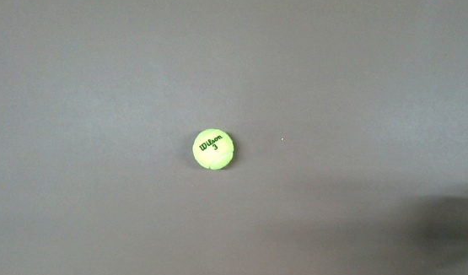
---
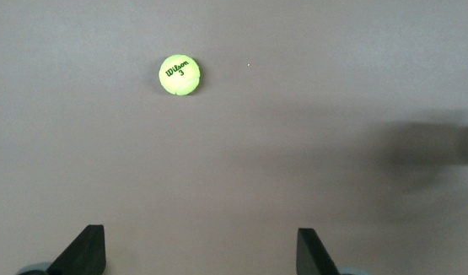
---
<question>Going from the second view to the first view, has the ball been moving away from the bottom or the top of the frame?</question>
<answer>the top</answer>
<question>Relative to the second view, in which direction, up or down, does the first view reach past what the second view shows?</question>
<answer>up</answer>
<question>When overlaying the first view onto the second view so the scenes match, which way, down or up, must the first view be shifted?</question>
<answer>up</answer>
